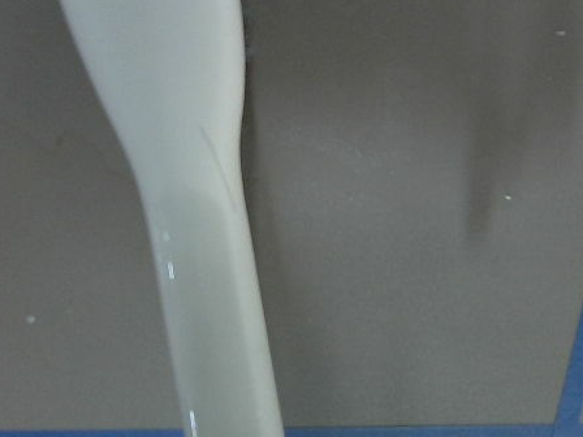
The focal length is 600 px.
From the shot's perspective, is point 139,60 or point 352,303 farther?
point 352,303

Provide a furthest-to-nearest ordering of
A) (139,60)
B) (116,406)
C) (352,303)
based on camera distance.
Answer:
(116,406), (352,303), (139,60)

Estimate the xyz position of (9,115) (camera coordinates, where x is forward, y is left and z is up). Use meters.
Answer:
(0.193, 0.089, 0.033)

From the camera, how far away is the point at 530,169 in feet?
0.650

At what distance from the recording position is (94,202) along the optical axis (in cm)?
20.7

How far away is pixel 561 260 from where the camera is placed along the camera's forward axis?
0.214 metres

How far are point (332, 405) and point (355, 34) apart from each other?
0.483ft

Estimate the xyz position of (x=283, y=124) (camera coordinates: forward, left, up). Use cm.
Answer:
(19.3, 0.3, 3.0)

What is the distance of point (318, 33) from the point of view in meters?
0.179

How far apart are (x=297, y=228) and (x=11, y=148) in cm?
9.7

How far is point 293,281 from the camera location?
0.220 meters

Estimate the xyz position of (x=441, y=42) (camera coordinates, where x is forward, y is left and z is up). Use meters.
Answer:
(0.180, -0.046, 0.054)

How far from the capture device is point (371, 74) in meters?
0.185

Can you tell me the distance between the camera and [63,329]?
0.231 meters

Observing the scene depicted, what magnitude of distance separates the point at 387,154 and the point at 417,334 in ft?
0.248

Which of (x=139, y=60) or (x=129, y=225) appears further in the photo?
(x=129, y=225)

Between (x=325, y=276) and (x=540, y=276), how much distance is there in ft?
0.259

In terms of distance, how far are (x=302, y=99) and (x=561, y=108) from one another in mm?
84

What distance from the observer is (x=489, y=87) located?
0.186 metres

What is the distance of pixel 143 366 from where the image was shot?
0.238 meters

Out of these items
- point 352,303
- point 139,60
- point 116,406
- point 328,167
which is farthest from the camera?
point 116,406

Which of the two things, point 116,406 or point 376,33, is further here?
point 116,406

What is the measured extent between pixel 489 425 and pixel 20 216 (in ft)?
0.653
